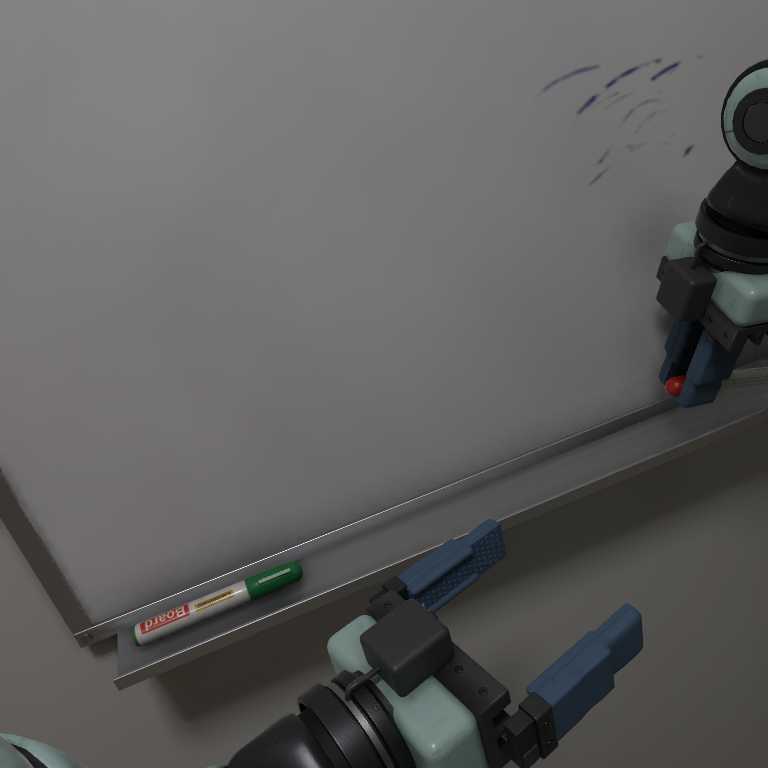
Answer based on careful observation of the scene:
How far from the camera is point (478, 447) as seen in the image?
2.030ft

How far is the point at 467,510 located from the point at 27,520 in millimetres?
338

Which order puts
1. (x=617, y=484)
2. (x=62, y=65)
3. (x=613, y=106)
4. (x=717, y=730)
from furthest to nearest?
1. (x=717, y=730)
2. (x=617, y=484)
3. (x=613, y=106)
4. (x=62, y=65)

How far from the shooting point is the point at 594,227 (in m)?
0.565

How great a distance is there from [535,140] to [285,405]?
0.875 ft

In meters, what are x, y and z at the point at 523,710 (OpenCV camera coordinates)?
(0.066, 0.154, 0.340)

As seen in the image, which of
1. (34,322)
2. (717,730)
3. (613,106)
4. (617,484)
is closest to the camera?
(34,322)

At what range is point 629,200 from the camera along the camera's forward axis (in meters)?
0.565

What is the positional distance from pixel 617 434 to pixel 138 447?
16.20 inches

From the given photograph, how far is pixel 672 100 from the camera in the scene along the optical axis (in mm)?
541

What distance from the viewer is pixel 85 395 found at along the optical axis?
49.0 cm

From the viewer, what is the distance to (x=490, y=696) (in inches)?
13.37

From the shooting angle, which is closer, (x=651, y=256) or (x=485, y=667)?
(x=651, y=256)

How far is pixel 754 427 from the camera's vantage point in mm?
739

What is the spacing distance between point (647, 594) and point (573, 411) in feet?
0.956

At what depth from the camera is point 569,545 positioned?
2.374 ft

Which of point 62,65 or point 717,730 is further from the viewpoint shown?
point 717,730

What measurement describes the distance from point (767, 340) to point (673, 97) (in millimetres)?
264

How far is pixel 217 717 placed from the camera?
667 millimetres

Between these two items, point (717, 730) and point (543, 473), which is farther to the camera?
point (717, 730)

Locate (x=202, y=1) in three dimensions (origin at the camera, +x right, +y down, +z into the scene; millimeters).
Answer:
(-105, -222, 417)

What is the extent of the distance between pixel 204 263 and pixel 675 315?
332 mm

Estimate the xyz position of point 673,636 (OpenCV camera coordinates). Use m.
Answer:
(0.340, 0.297, 0.845)
